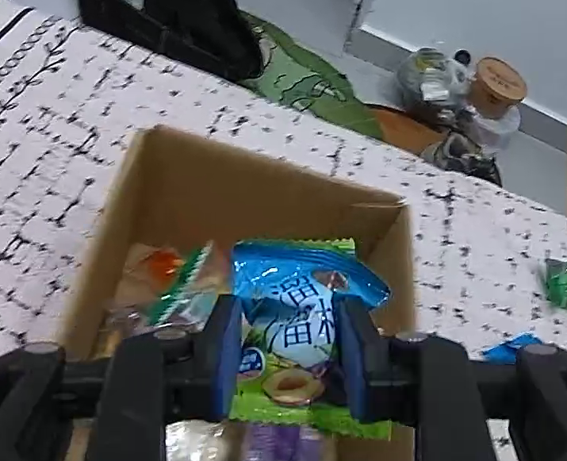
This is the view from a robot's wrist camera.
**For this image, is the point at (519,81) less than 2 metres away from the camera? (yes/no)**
Yes

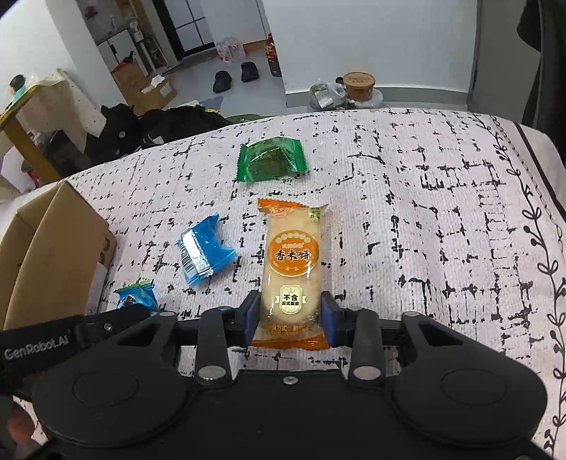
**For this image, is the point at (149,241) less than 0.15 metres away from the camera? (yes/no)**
No

